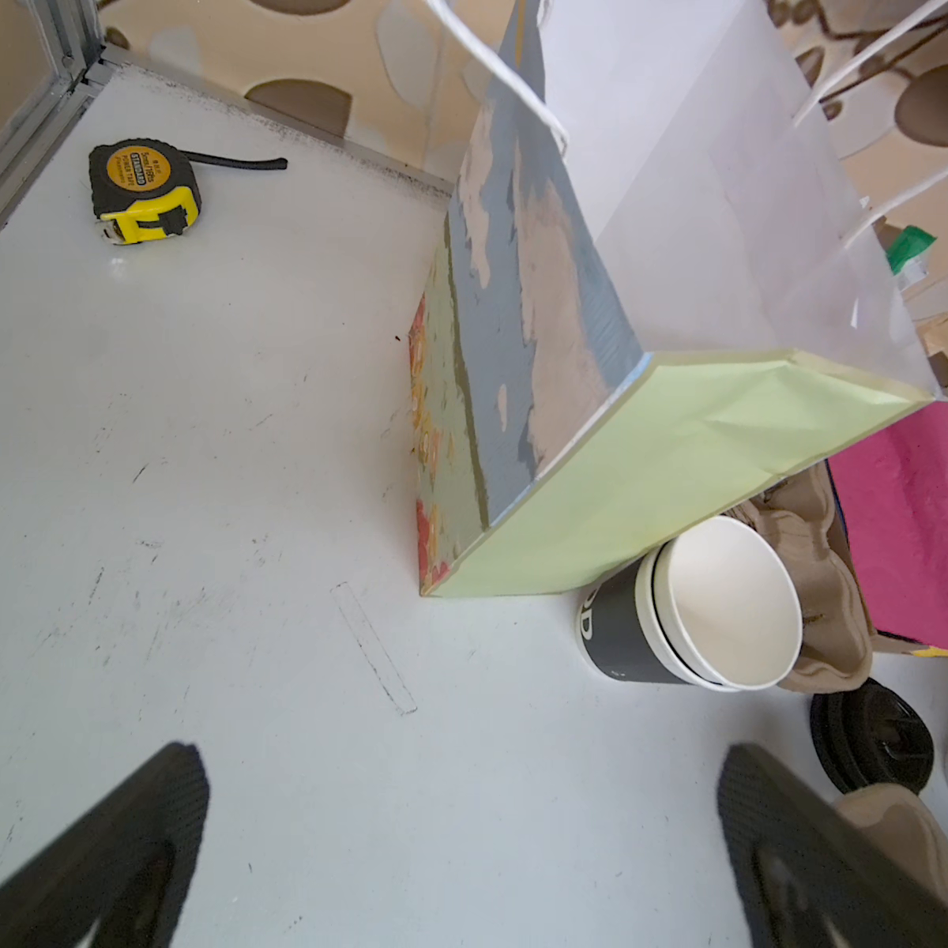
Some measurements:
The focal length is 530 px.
1. Does the tape measure appear on the right-hand side relative to the gripper? Answer yes or no.
no
2. Along the approach axis only, how far from the fingertips to the tape measure?
362 mm
3. Figure out if the end effector must move up or down in its own image frame to point at the tape measure.
up
